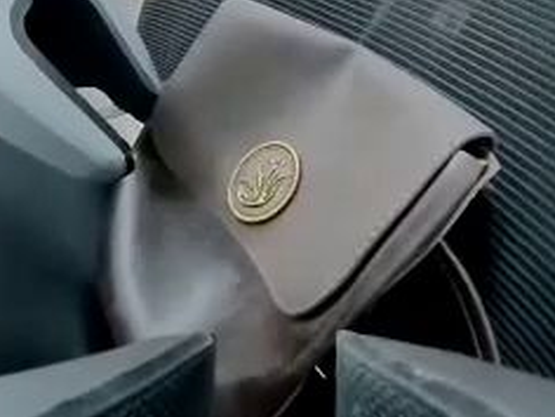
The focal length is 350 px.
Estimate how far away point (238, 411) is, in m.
0.127
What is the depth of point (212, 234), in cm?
15.7
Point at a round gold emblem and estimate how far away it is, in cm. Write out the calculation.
Pixel: (264, 184)
Edge pixels: (234, 212), (296, 151)
Size in the image = sqrt((296 - 234)^2 + (212 - 151)^2) = 87 px
True size: about 3.8 cm
Depth = focal length * true size / size in the image = 350 * 3.8 / 87 = 15.3 cm
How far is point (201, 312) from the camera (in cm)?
14.9
